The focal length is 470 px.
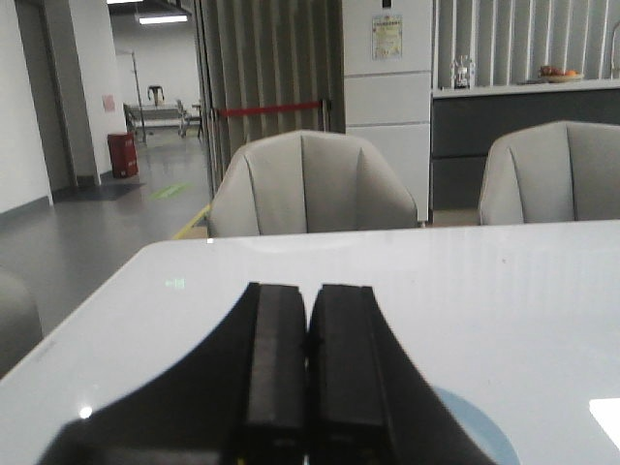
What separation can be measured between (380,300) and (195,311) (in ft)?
0.80

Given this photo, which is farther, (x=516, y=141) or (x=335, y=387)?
(x=516, y=141)

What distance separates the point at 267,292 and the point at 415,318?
0.49 metres

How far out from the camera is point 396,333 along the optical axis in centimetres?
53.9

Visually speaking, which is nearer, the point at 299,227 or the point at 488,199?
the point at 488,199

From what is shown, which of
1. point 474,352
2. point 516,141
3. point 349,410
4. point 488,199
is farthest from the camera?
point 516,141

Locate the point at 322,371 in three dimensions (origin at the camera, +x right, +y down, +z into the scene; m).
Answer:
(0.002, 0.028, 0.083)

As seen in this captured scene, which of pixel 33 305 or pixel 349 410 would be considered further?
pixel 33 305

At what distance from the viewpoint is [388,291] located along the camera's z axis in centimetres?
65.1

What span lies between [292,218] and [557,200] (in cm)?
61.1

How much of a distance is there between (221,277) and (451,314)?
34.7 cm

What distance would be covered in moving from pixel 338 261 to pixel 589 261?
37.3 centimetres

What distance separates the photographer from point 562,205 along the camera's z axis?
1.07 meters

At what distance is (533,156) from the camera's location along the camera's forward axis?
3.521 feet

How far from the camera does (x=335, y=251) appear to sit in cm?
81.6

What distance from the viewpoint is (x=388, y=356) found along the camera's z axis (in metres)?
0.09

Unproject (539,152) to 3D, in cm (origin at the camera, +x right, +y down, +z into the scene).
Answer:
(51.4, -13.1, 107.7)

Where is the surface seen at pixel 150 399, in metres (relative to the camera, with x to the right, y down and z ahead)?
(-0.023, 0.028, 0.070)

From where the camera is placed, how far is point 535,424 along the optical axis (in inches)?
15.32

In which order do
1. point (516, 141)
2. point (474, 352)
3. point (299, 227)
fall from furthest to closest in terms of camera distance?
point (299, 227), point (516, 141), point (474, 352)

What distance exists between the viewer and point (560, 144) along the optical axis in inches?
42.81

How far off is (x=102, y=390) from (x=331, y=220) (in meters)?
0.77

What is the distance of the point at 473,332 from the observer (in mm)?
531
